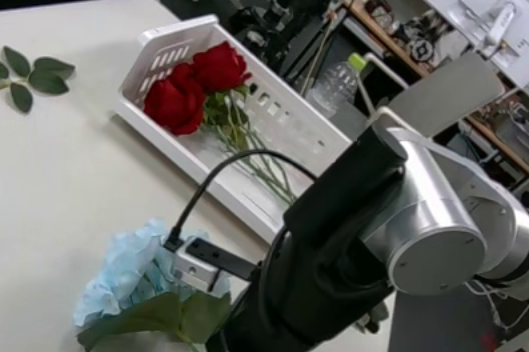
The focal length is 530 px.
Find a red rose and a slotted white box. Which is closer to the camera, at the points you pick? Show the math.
Red rose: at (220, 67), depth ≈ 77.2 cm
Slotted white box: at (277, 115), depth ≈ 89.6 cm
Comparison: 77.2 < 89.6
Answer: red rose
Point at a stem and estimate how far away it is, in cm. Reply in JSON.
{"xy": [193, 348], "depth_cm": 52.4}
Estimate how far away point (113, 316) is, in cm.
42.3
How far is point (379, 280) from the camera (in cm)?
35.4
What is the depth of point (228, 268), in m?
0.441
